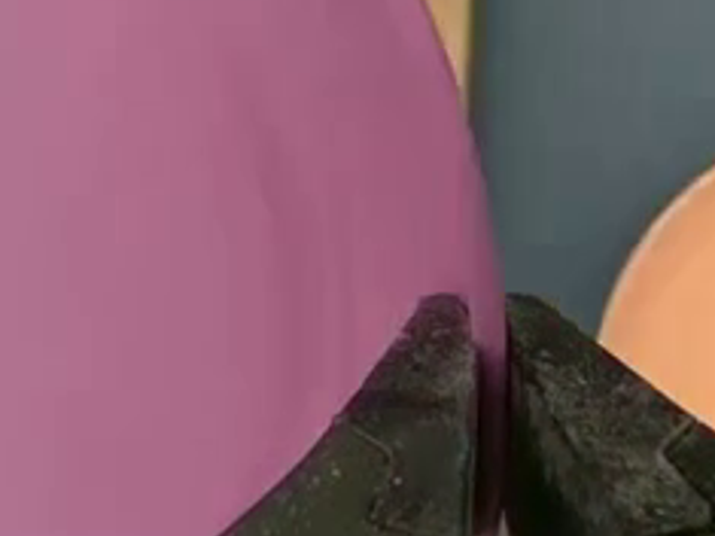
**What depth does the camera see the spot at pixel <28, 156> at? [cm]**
14.1cm from the camera.

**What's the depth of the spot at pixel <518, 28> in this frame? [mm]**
Close to 364mm.

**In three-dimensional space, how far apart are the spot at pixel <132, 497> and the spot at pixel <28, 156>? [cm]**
5.1cm or so.

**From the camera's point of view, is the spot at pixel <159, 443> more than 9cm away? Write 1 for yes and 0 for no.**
1

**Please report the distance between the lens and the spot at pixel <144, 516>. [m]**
Somewhere near 0.149m.

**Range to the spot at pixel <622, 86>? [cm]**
Approximately 35.2cm.

